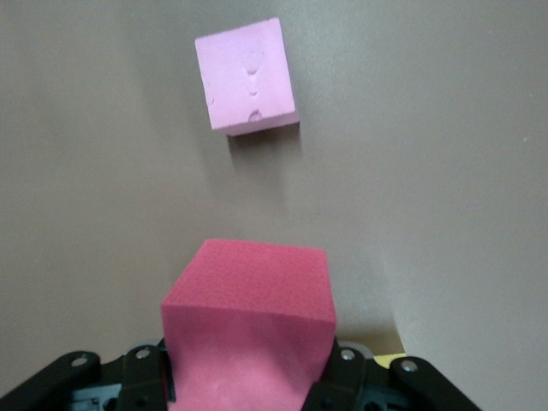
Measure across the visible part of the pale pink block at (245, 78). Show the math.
Physical size ≈ 5.9 cm
Endpoints: (204, 86), (288, 70)
Size in the image = sqrt((288 - 204)^2 + (86 - 70)^2) = 86 px
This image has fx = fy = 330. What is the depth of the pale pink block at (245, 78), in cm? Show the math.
Depth = focal length * physical size / size in the image = 330 * 5.9 / 86 = 22.6 cm
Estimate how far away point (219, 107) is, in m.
0.230
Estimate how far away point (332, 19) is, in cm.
26.6
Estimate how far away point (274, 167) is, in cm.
29.1
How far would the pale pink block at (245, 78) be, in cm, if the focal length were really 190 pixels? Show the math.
Depth = focal length * physical size / size in the image = 190 * 5.9 / 86 = 13.0 cm
